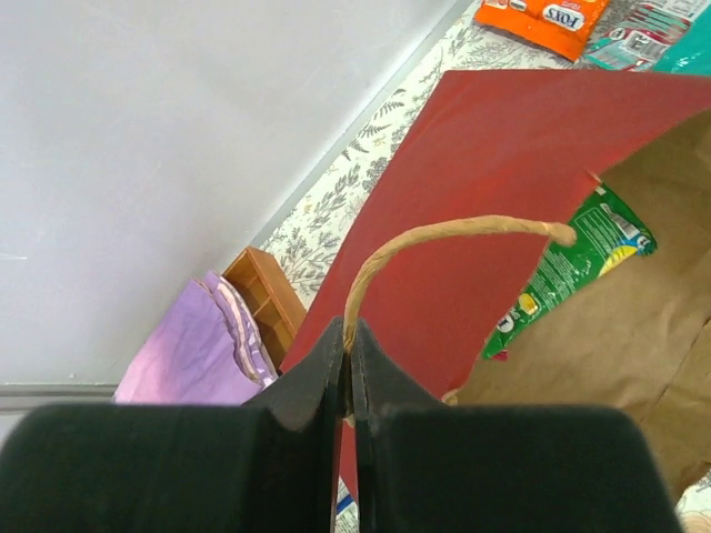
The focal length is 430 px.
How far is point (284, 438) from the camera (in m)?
0.041
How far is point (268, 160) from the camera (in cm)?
56.5
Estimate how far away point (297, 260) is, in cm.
57.4
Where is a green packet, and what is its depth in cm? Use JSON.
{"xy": [611, 232], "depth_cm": 34.4}
